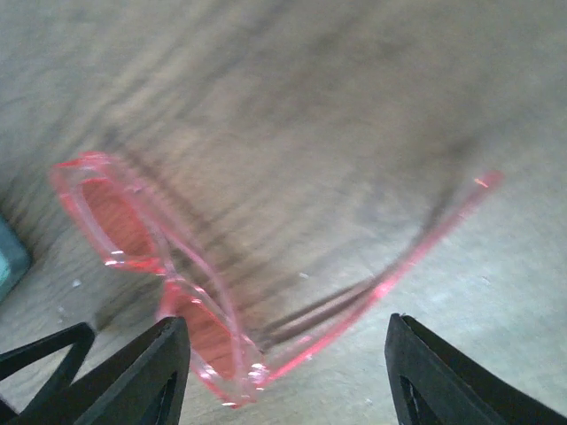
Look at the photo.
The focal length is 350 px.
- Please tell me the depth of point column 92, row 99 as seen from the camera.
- approximately 7.6 inches
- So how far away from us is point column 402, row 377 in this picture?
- approximately 3.6 inches
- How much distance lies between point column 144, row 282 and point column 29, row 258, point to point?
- approximately 4.3 inches
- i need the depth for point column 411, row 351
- approximately 3.3 inches
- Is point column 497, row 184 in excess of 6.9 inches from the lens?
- no
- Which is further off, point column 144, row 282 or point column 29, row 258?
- point column 29, row 258
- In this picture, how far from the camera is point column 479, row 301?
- approximately 5.7 inches
